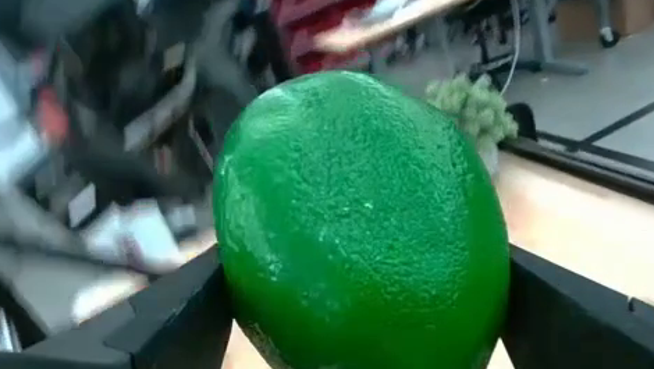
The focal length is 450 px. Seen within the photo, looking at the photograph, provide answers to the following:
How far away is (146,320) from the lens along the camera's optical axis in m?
0.065

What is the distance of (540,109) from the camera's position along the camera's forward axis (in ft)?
8.357

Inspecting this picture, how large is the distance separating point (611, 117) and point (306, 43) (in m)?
2.452

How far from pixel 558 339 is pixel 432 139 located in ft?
0.139

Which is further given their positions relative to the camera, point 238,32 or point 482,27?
point 482,27

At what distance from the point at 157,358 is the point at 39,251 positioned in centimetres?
58.8

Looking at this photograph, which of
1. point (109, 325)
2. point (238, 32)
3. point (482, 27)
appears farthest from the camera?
point (482, 27)

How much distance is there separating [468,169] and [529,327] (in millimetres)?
33

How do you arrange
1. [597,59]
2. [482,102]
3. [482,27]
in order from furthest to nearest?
1. [482,27]
2. [597,59]
3. [482,102]

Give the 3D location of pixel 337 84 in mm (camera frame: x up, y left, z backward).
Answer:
(21, -2, -95)

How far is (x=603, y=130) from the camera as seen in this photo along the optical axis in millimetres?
2143

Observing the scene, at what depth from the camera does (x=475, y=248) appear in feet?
0.279

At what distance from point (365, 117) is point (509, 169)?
601 mm

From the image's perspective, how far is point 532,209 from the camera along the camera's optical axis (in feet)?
1.776

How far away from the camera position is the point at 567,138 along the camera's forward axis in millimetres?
2191

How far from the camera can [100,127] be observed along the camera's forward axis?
0.254 m

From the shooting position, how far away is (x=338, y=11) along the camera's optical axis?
3876 mm

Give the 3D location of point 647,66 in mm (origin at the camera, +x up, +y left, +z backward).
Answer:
(666, -1802, -2551)

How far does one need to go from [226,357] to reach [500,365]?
290mm

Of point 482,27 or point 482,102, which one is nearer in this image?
point 482,102

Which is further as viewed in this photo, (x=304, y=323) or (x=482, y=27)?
(x=482, y=27)

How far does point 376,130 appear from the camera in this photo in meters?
0.089

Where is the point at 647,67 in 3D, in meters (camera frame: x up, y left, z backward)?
(0.654, -1.790, -2.534)
